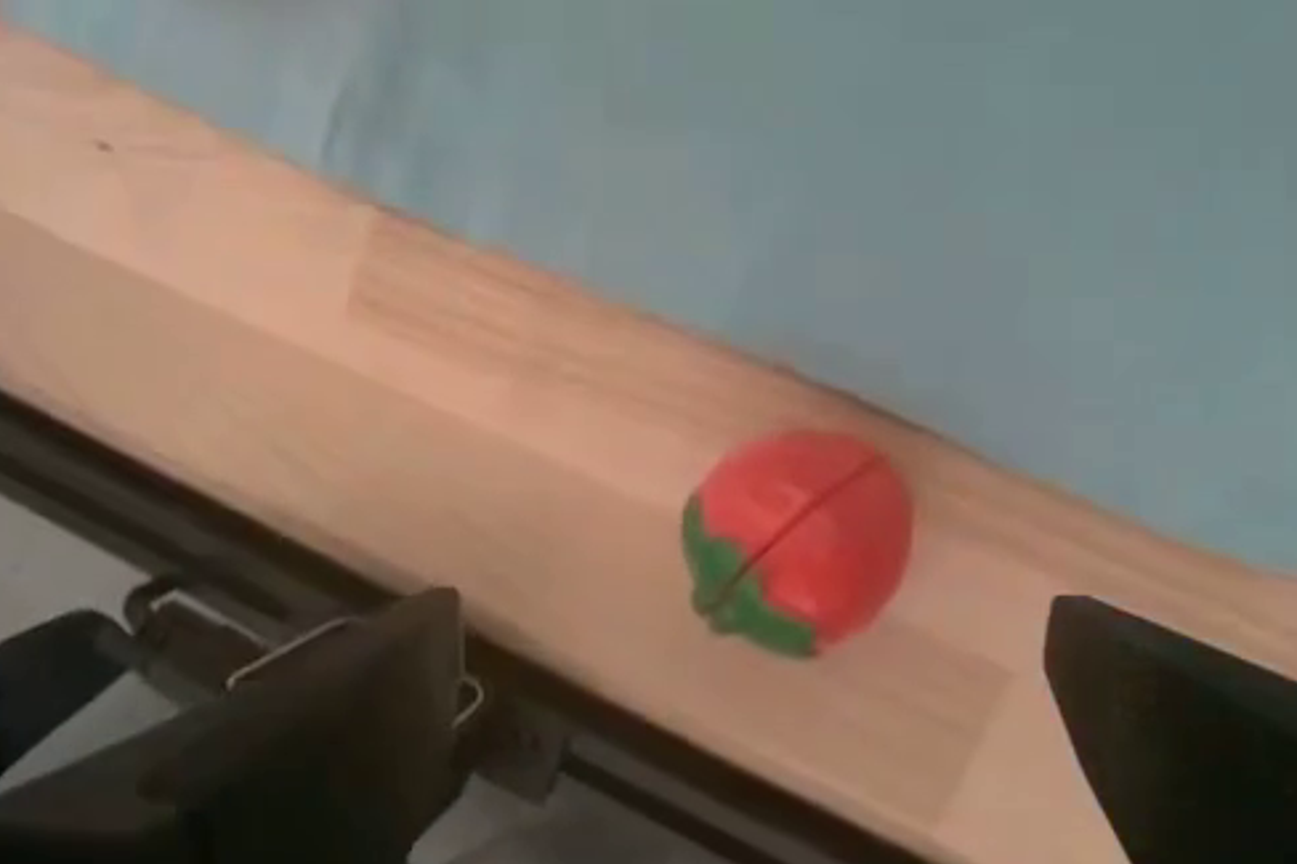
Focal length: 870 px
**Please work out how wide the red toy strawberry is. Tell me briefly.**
roughly 1.7 inches

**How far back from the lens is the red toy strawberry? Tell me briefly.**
It's about 6.1 inches away.

